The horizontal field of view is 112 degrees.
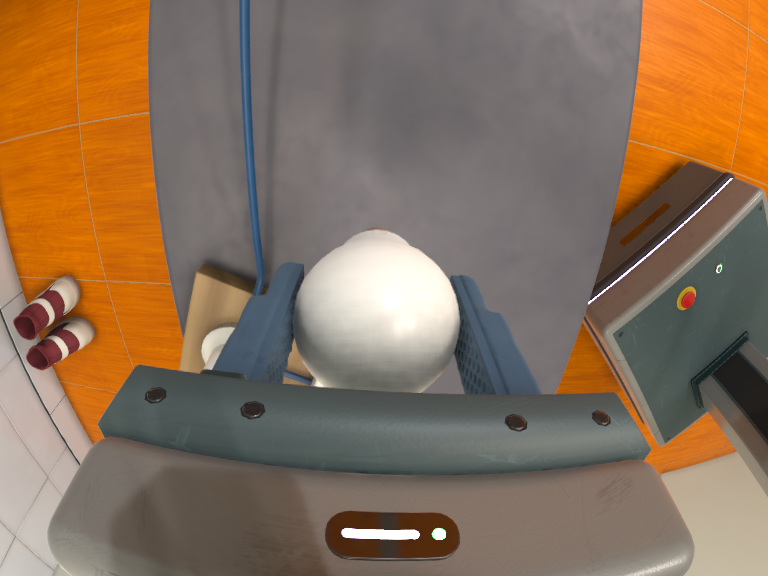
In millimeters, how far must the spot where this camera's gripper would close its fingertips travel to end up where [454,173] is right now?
156

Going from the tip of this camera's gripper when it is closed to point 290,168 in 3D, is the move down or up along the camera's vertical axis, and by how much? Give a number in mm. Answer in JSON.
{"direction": "up", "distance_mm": 89}

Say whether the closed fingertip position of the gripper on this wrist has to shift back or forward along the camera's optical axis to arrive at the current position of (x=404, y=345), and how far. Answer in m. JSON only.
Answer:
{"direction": "back", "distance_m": 0.050}

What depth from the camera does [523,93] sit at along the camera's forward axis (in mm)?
252

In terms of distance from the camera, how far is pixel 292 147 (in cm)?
26.9

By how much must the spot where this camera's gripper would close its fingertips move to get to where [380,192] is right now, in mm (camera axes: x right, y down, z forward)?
(1, -72, 123)

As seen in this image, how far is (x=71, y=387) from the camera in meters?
0.986

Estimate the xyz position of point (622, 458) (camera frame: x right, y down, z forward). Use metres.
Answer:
(0.048, 0.034, 0.064)

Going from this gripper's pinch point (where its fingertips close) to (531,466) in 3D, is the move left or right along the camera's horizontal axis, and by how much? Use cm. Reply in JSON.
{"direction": "right", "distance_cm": 3.0}

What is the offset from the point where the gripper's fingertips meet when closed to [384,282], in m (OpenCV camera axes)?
(0.003, -0.002, -0.048)

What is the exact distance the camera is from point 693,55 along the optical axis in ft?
1.887

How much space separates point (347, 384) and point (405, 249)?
4.7 cm

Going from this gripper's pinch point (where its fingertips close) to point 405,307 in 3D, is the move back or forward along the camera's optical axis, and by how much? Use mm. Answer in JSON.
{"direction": "back", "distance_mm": 50}

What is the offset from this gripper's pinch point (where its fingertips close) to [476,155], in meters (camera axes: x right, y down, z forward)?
(0.072, -0.099, 0.111)

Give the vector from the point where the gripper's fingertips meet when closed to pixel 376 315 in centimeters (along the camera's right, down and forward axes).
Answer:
(0.1, 0.7, -5.2)

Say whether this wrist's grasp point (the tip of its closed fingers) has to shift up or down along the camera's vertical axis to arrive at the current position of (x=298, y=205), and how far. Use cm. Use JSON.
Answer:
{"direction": "up", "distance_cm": 6.4}

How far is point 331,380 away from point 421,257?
0.049 m

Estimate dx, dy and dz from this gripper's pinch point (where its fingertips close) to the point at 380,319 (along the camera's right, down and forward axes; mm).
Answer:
(2, 8, -52)

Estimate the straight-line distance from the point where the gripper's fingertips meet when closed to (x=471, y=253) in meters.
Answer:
0.168

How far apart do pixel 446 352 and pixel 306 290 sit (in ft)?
0.162
